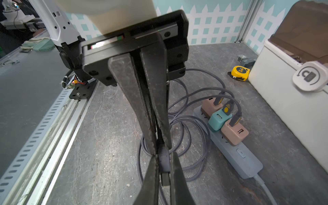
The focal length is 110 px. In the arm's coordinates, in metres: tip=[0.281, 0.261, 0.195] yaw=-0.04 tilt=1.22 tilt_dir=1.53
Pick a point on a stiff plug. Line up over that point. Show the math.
Stiff plug: pixel (163, 165)
Where the gripper would land: (162, 164)
Error right in the image ≈ 0.001 m
Error up in the image ≈ -0.002 m
Image right, in the arm's axes = (cos(yaw), sin(yaw)) = (cos(-0.04), sin(-0.04)) = (0.999, -0.040)
Image up, in the arm's axes = (-sin(yaw), cos(yaw)) = (0.040, 0.999)
Move = error right × image right + error up × image up = 0.001 × (0.999, -0.040) + (-0.002) × (0.040, 0.999) = (0.001, -0.002) m
Target = tip + move = (0.281, 0.261) + (0.001, -0.002) = (0.282, 0.259) m
Length of the move = √(0.001² + (-0.002)²) = 0.002 m
Lined up to begin with (within 0.02 m)? 0.002 < 0.02, so yes
